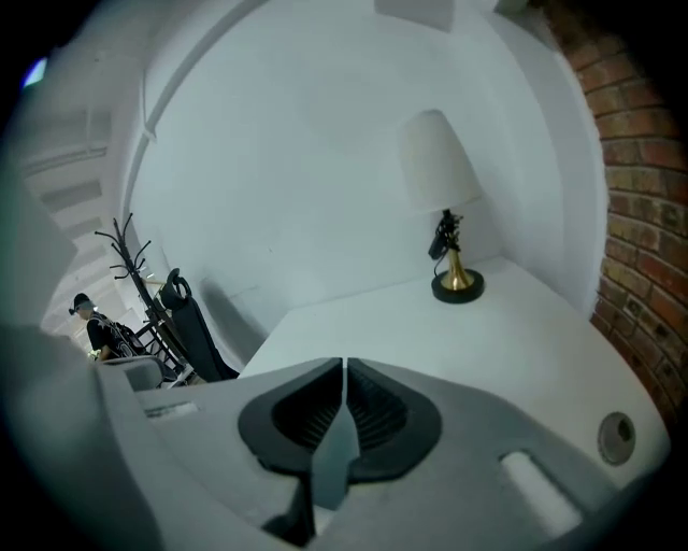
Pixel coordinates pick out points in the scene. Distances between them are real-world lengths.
The straight-line distance between the spot at [473, 232] and the spot at [458, 308] is 24.9 centimeters.
The straight-line distance between the spot at [344, 165] and the spot at [334, 237] is 21.9 centimeters.
The straight-line distance between the spot at [345, 414] and the spot at [448, 305] is 31.4 centimeters.
The spot at [448, 305] sits 34.1 centimeters from the camera.
Relative to the camera, the spot at [344, 165] is deeper than the spot at [345, 414] by 21.7 centimeters.
